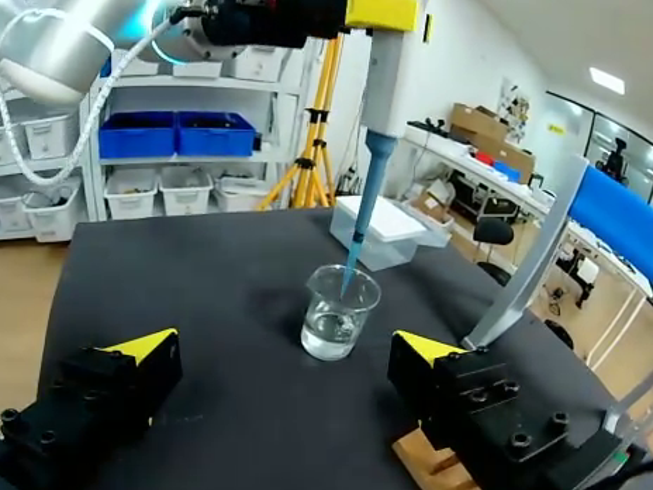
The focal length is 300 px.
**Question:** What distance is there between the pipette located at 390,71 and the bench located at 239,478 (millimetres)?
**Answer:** 301 mm

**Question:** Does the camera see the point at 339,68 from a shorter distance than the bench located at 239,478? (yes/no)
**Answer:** no

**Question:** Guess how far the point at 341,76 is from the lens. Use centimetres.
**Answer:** 211.2 cm

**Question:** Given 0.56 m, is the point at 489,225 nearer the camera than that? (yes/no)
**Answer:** no

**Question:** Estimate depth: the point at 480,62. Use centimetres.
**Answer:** 278.4 cm

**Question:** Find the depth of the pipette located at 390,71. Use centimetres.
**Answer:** 15.3 cm

